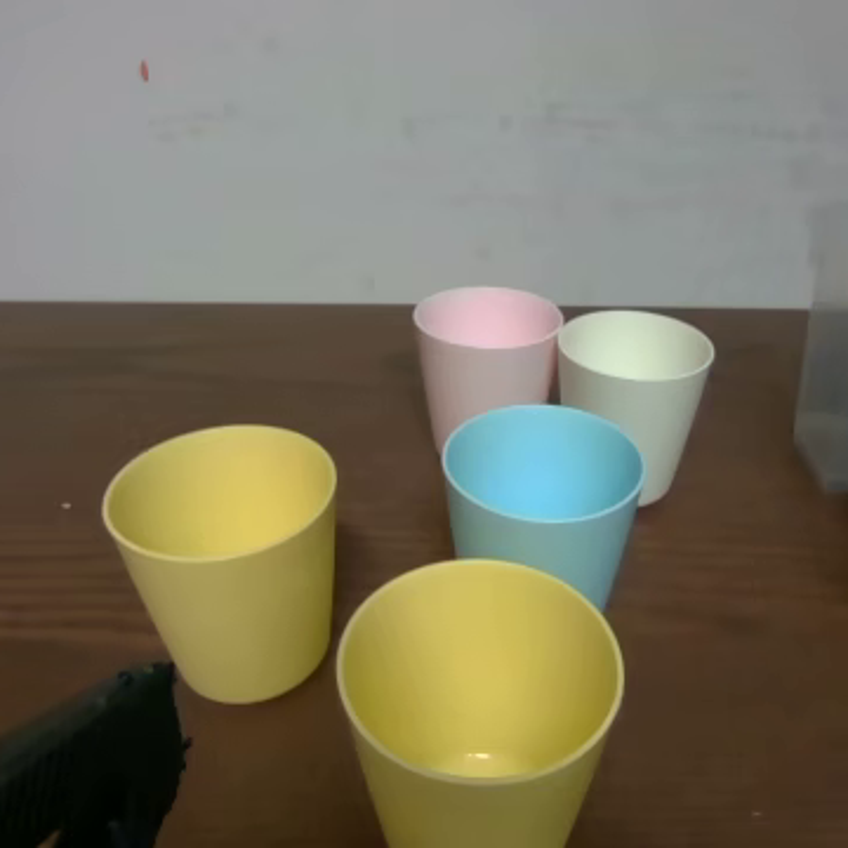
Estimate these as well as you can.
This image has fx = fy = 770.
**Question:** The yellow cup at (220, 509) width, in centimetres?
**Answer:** 6.6

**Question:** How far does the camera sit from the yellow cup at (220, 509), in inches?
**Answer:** 11.5

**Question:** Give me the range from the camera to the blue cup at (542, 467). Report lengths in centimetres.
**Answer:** 32.2

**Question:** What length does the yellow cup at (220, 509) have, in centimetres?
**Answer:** 10.0

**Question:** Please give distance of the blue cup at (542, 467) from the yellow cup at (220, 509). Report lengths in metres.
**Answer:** 0.128

